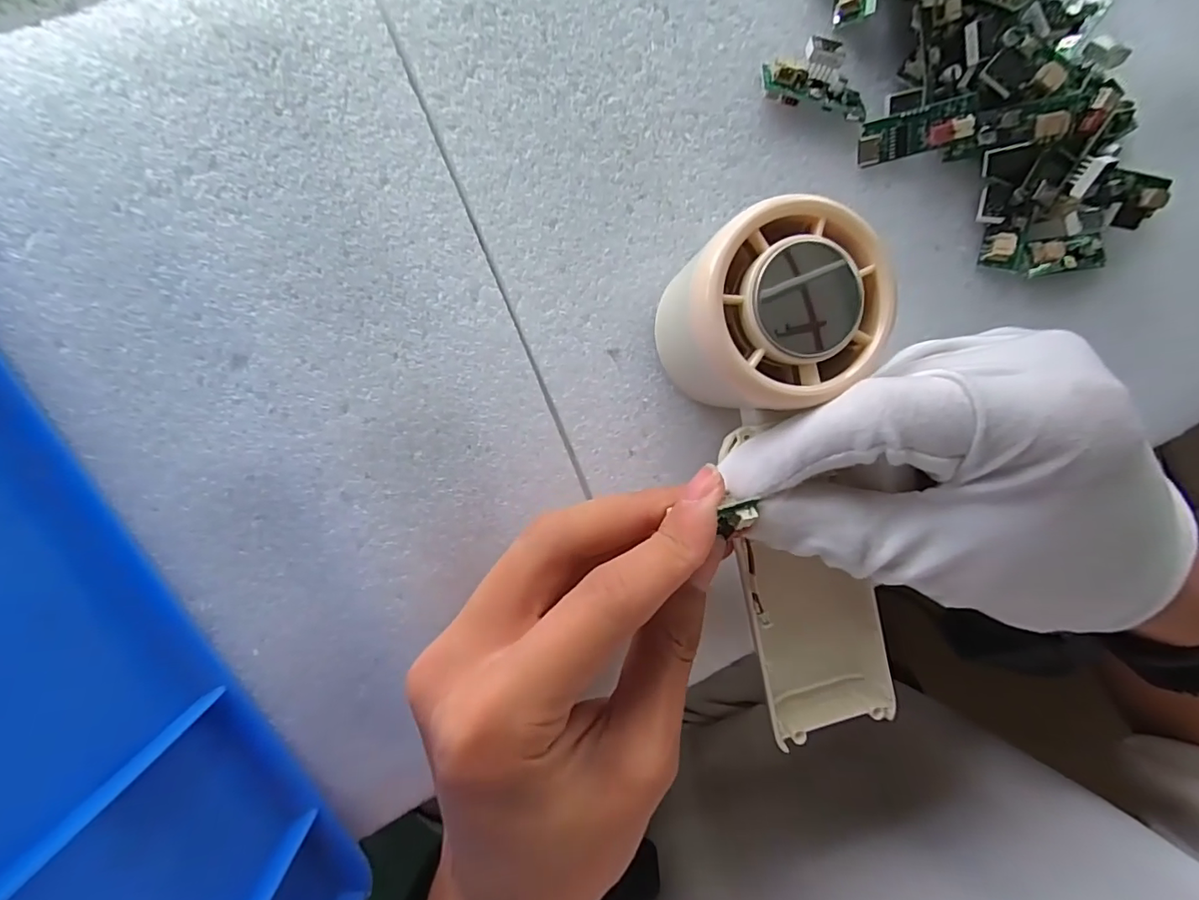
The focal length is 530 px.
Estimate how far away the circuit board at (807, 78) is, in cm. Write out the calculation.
Endpoints: (761, 77), (863, 103)
Real span: about 3.7 cm
Span in the image = sqrt((863 - 761)^2 + (103 - 77)^2) = 105 px
Depth = focal length * real span / span in the image = 530 * 3.7 / 105 = 18.7 cm
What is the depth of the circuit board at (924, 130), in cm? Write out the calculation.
Endpoints: (857, 147), (974, 113)
Real span: about 4.3 cm
Span in the image = sqrt((974 - 857)^2 + (147 - 113)^2) = 122 px
Depth = focal length * real span / span in the image = 530 * 4.3 / 122 = 18.7 cm
